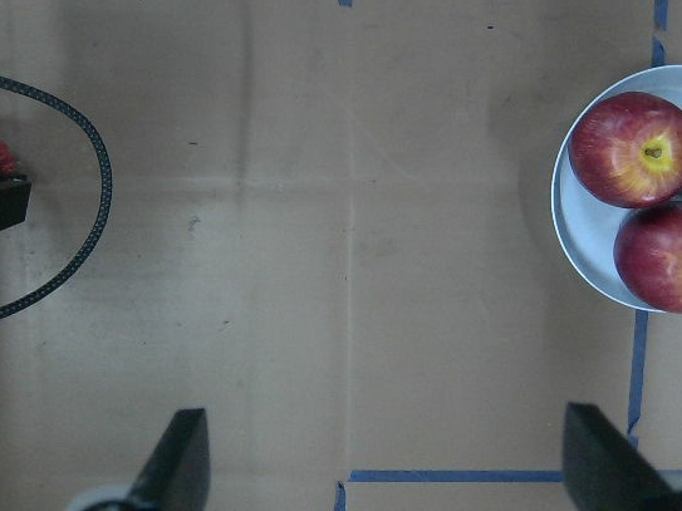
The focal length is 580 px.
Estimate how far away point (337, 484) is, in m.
0.472
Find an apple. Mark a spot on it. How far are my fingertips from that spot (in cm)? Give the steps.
Where the fingertips would meet: pixel (382, 421), depth ≈ 16.0 cm
Apple: pixel (633, 147), depth ≈ 37.4 cm
Ahead = object depth − fingertip depth = 37.4 − 16.0 = 21.4 cm
Right of the fingertips ≈ 17.8 cm
Down from the fingertips ≈ -9.9 cm
Straight-line distance = √(ahead² + right² + down²) = √(21.4² + 17.8² + (-9.9)²) = 29.5 cm
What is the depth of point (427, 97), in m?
0.439
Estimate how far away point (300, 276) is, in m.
0.453
